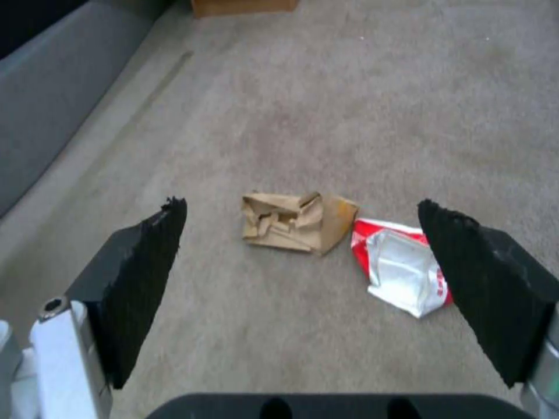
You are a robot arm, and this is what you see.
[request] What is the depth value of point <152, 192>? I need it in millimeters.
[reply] 588 mm.
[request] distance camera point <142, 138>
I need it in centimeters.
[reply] 70.7 cm.
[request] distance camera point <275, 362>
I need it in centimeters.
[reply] 36.2 cm.
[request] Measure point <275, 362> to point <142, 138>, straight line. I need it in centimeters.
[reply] 56.0 cm.
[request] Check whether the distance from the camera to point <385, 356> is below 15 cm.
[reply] No.
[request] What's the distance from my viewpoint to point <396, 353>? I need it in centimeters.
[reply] 33.9 cm.
